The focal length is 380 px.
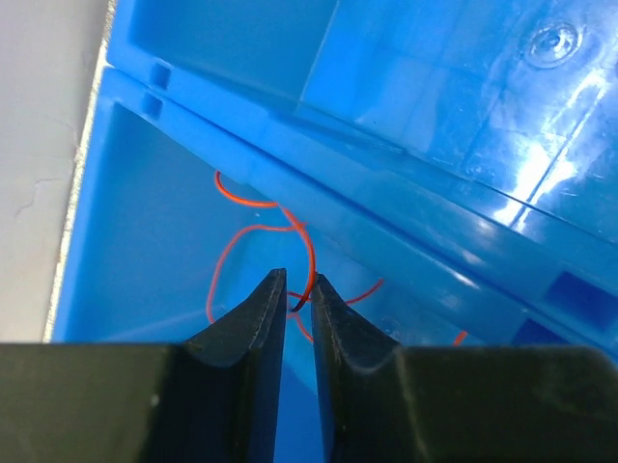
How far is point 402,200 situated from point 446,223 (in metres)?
0.011

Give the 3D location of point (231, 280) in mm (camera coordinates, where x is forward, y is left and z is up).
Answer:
(263, 49, -31)

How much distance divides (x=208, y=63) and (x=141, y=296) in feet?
0.418

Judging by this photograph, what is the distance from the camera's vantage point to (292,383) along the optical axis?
0.232 meters

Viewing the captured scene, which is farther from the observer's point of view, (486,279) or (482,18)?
(482,18)

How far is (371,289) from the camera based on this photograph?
0.209 meters

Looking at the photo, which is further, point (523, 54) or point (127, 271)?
point (127, 271)

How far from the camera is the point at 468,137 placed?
0.174 meters

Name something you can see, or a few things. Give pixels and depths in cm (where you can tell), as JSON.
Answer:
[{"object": "blue bin", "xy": [435, 116], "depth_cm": 18.2}, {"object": "thin red cable", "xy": [238, 237]}]

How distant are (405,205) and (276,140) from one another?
0.040m

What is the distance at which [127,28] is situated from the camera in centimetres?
13.8

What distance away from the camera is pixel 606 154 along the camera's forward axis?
0.147 meters

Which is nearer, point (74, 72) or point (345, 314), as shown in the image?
point (345, 314)

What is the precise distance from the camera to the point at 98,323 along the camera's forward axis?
0.646 feet

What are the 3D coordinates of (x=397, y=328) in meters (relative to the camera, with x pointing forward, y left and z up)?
(0.202, -0.051, -0.050)

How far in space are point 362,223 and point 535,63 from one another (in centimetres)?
13.0

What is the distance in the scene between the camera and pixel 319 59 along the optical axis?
215 millimetres

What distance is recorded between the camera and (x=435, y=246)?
80 millimetres
